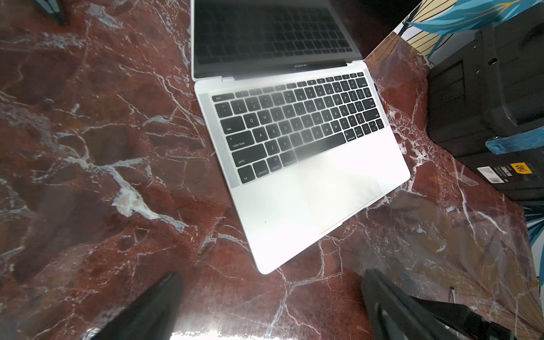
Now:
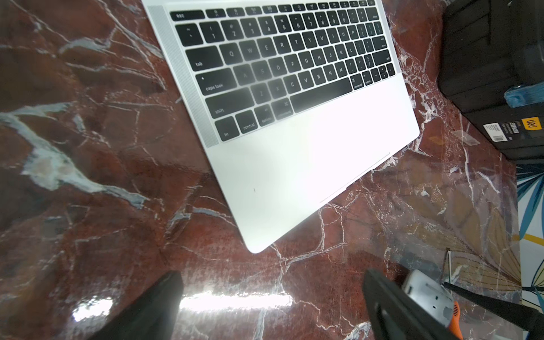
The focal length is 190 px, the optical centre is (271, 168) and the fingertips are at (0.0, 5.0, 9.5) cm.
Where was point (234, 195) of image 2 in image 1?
[250, 225]
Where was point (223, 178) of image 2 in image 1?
[241, 211]
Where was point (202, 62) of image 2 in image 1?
[231, 127]
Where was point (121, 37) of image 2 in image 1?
[179, 113]
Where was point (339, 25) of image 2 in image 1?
[334, 93]
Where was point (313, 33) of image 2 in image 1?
[313, 101]
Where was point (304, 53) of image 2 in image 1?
[306, 116]
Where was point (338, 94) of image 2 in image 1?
[333, 145]
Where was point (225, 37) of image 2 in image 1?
[248, 109]
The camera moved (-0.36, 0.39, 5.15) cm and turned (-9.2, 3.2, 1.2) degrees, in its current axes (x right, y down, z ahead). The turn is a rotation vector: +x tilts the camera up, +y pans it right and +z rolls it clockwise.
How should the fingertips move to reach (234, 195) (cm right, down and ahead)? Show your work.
Same point in image 1: (250, 225)
Lens distortion: small
Without the rotation = (250, 225) rotated by (9.2, -3.2, -1.2) degrees = (241, 194)
Shift in x = 241 - 234 = 7 px, too small to triangulate
Depth ≈ 15.8 cm
Right of the camera = (x - centre x) · depth / focal length = (234 - 271) · 15.8 / 190 = -3.1 cm
Down from the camera = (y - centre y) · depth / focal length = (195 - 168) · 15.8 / 190 = 2.2 cm
Offset = (right, down, depth) - fingertips = (-3.1, 2.2, 15.8) - (0.0, 5.0, 9.5) = (-3.1, -2.8, 6.3) cm
Is that point where the fingertips would close? no
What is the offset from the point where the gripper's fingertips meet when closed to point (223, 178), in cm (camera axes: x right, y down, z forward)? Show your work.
Same point in image 1: (241, 211)
Lens distortion: small
Without the rotation = (241, 211) rotated by (9.2, -3.2, -1.2) degrees = (231, 181)
Shift in x = 231 - 223 = 8 px, too small to triangulate
Depth ≈ 15.4 cm
Right of the camera = (x - centre x) · depth / focal length = (223 - 271) · 15.4 / 190 = -3.9 cm
Down from the camera = (y - centre y) · depth / focal length = (178 - 168) · 15.4 / 190 = 0.8 cm
Offset = (right, down, depth) - fingertips = (-3.9, 0.8, 15.4) - (0.0, 5.0, 9.5) = (-3.9, -4.2, 5.9) cm
Is that point where the fingertips would close? no
